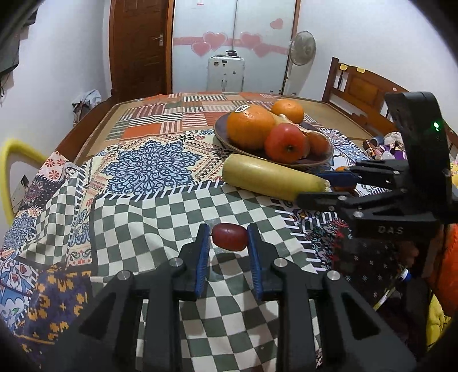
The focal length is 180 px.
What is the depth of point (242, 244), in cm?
11.3
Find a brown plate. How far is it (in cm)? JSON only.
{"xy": [318, 160], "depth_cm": 22.0}
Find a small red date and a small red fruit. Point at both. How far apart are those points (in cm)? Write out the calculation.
Small red date: pixel (229, 237), depth: about 11.2 cm
Small red fruit: pixel (285, 145), depth: about 18.1 cm
Gap in the image plane: about 9.8 cm
Depth gap = 18.1 - 11.2 = 6.9 cm
Distance = sqrt(gap in the image plane^2 + depth gap^2) = sqrt(9.8^2 + 6.9^2) = 12.0 cm
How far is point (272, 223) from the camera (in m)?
0.16
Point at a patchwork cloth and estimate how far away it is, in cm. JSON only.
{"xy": [229, 331], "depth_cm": 8.6}
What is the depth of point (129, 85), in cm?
199.9
